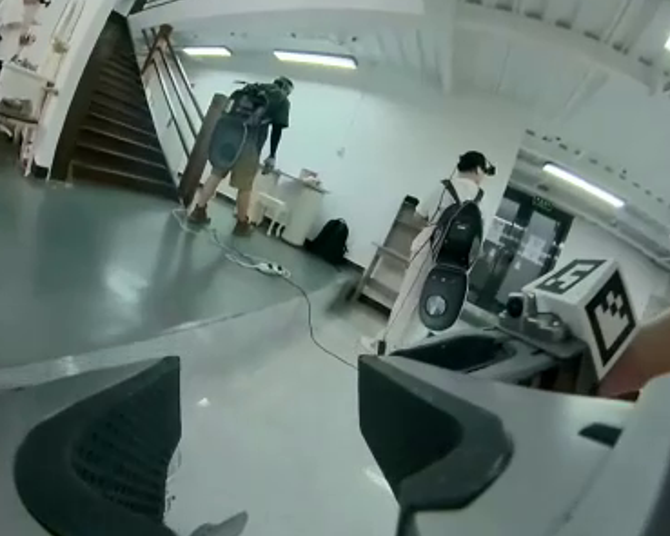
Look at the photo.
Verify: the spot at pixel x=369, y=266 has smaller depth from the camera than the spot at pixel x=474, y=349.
No
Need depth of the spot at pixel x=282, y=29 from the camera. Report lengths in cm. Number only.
277
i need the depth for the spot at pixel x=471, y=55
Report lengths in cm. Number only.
228
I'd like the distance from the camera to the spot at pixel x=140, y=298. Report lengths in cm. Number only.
87
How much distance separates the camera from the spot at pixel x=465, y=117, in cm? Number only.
293
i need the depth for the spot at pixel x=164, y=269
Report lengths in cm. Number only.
117
